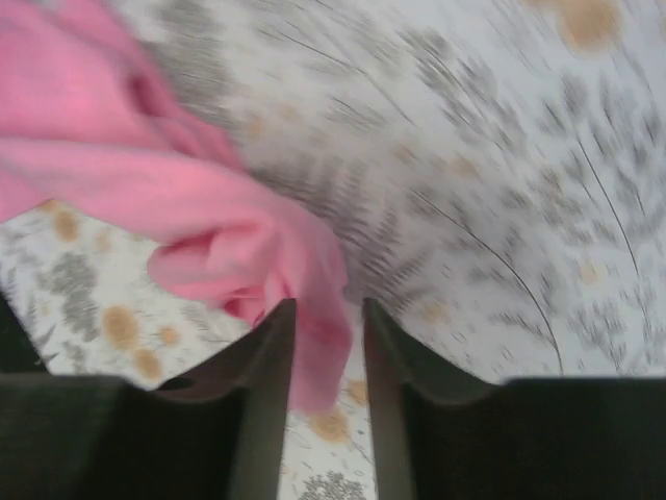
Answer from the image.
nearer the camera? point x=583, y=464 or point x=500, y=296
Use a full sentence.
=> Weighing point x=583, y=464 against point x=500, y=296 for camera distance, the nearer is point x=583, y=464.
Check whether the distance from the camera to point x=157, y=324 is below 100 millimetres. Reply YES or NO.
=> NO.
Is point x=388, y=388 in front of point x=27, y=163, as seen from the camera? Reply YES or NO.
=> YES.
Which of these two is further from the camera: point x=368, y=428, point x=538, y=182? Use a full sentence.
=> Checking point x=368, y=428 against point x=538, y=182, the farther from the camera turns out to be point x=368, y=428.
